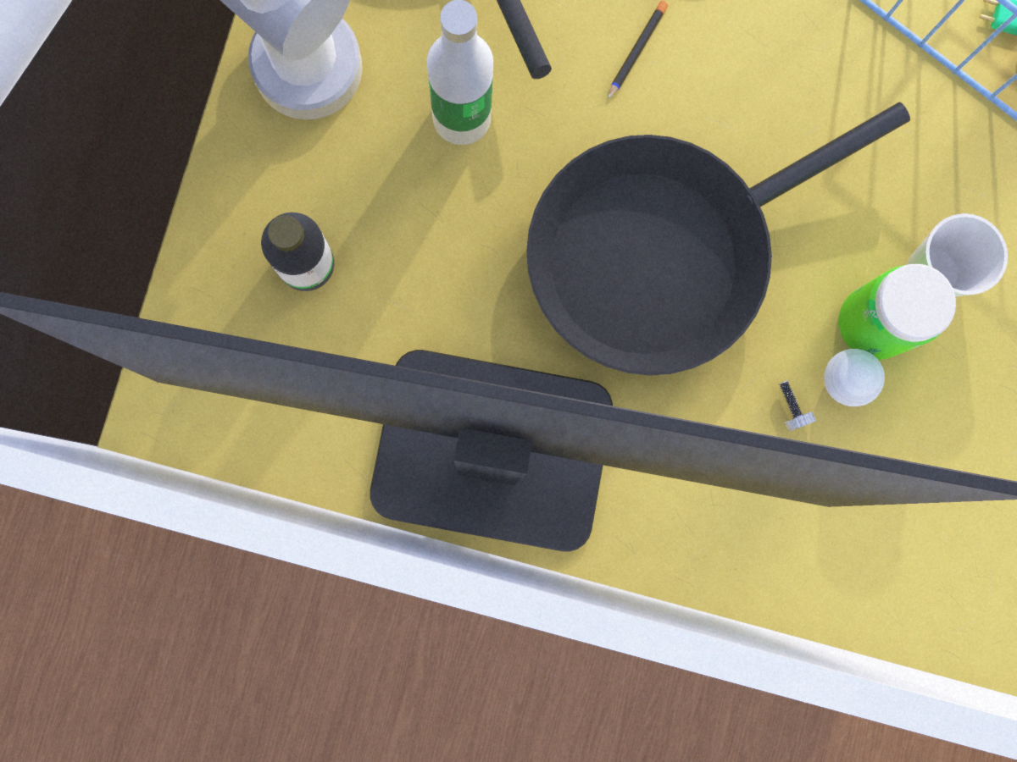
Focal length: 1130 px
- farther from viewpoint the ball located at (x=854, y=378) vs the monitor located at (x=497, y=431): The ball
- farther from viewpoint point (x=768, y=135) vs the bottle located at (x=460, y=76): Point (x=768, y=135)
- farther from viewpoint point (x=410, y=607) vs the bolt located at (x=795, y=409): Point (x=410, y=607)
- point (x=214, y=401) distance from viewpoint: 111.7 cm
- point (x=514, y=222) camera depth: 114.8 cm
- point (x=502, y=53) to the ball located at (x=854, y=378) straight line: 48.4 cm
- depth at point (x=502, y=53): 117.0 cm
